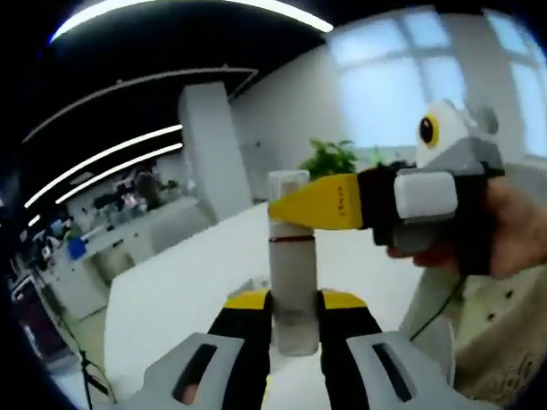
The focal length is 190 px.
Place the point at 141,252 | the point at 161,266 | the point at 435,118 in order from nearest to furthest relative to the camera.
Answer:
the point at 435,118 → the point at 161,266 → the point at 141,252

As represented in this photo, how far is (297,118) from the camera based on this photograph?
2.558 meters

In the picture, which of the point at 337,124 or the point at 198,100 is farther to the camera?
the point at 198,100

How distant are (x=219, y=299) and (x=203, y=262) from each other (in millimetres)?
303

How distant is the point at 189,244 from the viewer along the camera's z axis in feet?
3.380

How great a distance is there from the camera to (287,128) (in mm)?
2754

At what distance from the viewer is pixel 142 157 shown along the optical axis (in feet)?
14.647

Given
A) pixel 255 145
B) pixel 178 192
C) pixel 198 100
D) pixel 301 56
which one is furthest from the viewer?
pixel 178 192

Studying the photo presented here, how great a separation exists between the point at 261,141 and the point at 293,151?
2.433ft

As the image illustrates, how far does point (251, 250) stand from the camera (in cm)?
80.0

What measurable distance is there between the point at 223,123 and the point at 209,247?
7.915 feet

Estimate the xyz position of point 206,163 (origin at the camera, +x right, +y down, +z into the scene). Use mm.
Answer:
(-1015, -625, 2691)

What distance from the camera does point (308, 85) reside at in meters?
2.225

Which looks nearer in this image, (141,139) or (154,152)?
(141,139)

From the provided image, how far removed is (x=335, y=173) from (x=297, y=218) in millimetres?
916

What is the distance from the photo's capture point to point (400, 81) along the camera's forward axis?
1386mm

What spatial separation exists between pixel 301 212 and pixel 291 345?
82 mm

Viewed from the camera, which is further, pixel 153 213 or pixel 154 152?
pixel 154 152

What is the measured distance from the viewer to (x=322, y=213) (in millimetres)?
87

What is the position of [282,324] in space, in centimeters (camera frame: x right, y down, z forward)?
(0.4, 6.9, 9.4)

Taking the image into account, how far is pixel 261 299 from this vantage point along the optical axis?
93 millimetres

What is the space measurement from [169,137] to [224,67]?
3500 millimetres

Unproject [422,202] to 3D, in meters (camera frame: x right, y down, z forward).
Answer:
(0.066, -0.001, 0.065)
